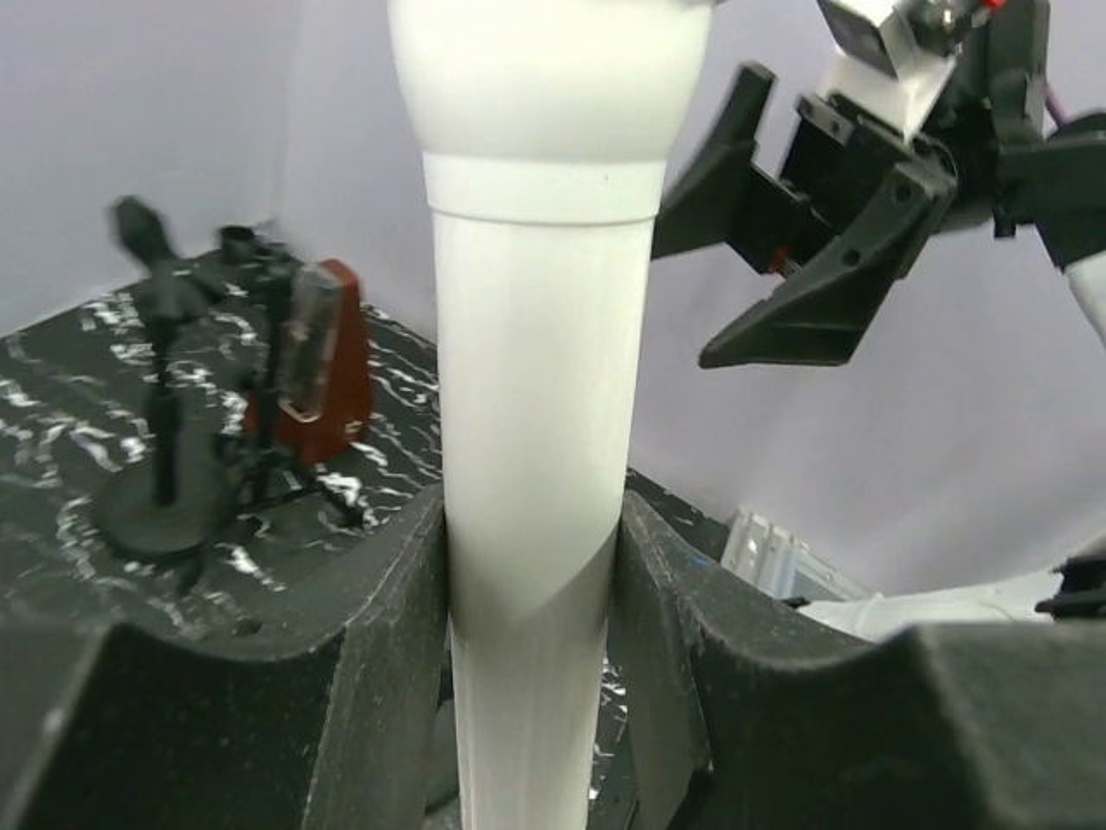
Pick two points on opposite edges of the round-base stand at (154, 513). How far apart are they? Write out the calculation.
Physical size ≈ 11.5 cm
Edges: (116, 552), (210, 458)
Size in the image = √((210 - 116)² + (552 - 458)²) = 133 px
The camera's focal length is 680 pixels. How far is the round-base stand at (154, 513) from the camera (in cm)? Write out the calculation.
Depth = focal length · physical size / size in the image = 680 · 11.5 / 133 = 58.8 cm
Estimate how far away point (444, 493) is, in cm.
12.8
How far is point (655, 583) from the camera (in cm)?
9.2
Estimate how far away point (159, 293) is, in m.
0.406
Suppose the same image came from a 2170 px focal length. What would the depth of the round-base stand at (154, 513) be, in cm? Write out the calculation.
Depth = focal length · physical size / size in the image = 2170 · 11.5 / 133 = 187.6 cm
